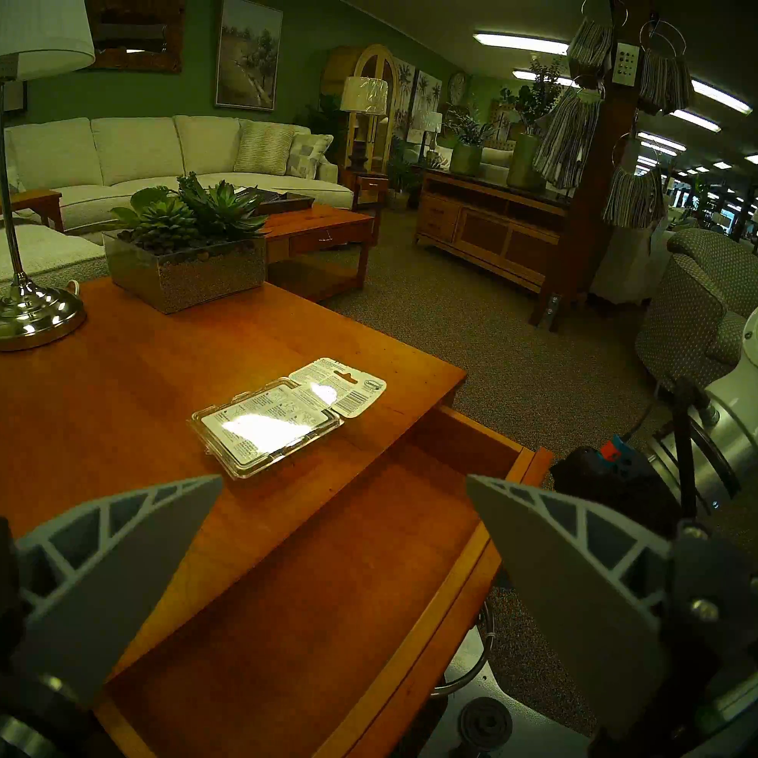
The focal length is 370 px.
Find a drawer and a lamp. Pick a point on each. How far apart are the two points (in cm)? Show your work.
Drawer: at (437, 214), depth ≈ 306.0 cm
Lamp: at (366, 96), depth ≈ 263.2 cm
Offset in the image plane ≈ 101.0 cm
Depth offset = 306.0 - 263.2 = 42.8 cm
Total distance = √(offset in the image plane² + depth offset²) = √(101.0² + 42.8²) = 109.7 cm
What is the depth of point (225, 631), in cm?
29.2
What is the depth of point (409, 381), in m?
0.462
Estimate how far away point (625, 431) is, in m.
1.444
